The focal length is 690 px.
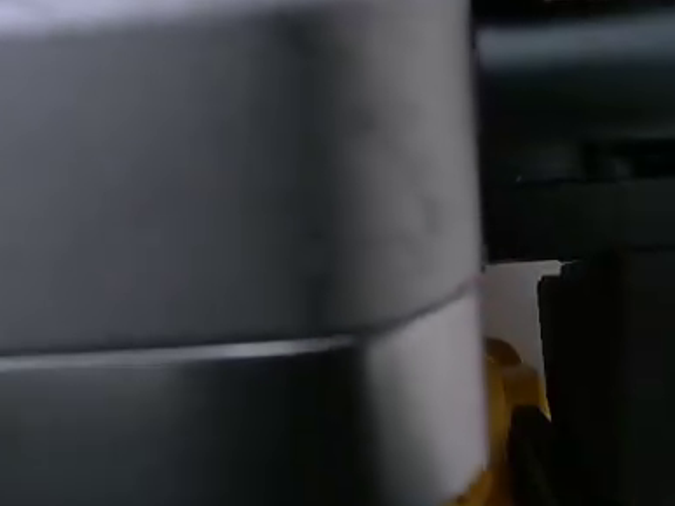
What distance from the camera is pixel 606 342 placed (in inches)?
3.40

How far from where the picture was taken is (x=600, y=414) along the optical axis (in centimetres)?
9.1

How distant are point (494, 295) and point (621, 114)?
0.116 m

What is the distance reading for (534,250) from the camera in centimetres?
8.1

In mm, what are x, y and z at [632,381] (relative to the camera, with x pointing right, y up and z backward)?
(37, -16, -85)

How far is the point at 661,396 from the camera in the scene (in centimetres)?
8.5

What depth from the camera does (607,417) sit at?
8.8 centimetres

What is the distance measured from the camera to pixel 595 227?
8.0 cm

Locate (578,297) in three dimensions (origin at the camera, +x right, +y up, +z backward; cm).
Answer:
(3.4, -0.6, -9.6)

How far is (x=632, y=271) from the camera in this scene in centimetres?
8.0

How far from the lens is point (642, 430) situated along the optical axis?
0.287 feet

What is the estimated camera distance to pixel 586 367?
0.095 metres

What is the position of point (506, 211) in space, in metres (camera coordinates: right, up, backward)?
(0.020, 0.005, -0.081)
